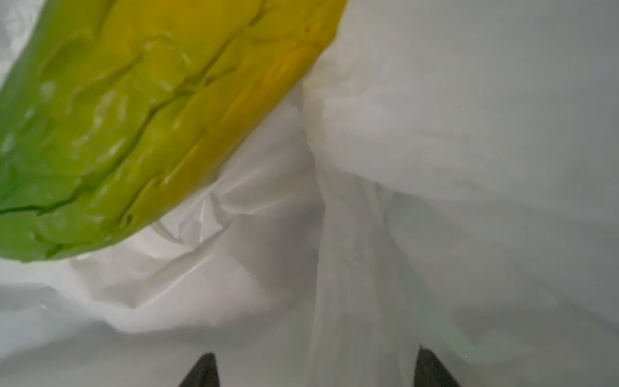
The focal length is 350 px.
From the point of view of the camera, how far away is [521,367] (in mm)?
125

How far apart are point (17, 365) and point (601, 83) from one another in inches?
8.93

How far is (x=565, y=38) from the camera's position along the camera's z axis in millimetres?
100

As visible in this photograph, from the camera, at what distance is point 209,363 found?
0.09 metres

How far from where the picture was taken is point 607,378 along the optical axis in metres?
0.12

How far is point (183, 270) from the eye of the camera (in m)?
0.13

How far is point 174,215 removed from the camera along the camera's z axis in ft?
0.39

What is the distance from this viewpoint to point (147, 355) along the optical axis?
13.8cm

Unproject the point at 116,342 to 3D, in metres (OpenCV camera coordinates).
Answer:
(-0.073, 0.052, 0.138)

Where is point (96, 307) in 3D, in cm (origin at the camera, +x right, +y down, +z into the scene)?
(-7.9, 3.9, 13.4)

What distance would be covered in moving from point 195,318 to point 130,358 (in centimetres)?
3.2

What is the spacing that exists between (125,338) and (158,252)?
0.123 feet

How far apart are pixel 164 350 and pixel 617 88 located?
17.2 centimetres

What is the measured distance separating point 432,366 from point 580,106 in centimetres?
8.4

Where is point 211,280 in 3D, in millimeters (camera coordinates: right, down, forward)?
(-34, 28, 127)

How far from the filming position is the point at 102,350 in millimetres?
140

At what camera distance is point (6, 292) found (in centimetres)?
13.7

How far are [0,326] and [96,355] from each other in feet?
0.13
